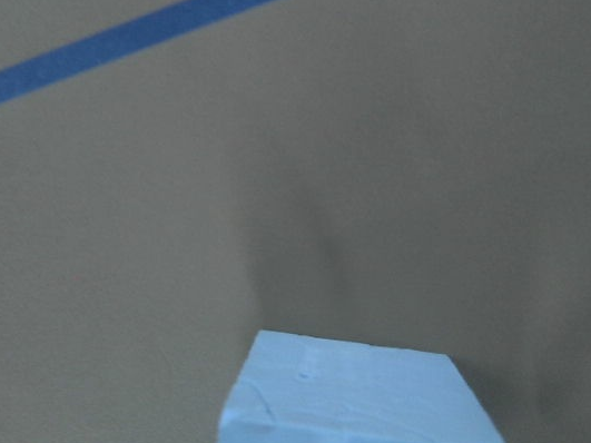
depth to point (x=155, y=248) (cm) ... 17.4
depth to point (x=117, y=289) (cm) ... 17.6
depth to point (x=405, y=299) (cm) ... 17.1
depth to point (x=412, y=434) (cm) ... 11.1
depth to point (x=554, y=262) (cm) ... 16.7
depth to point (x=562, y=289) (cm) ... 16.8
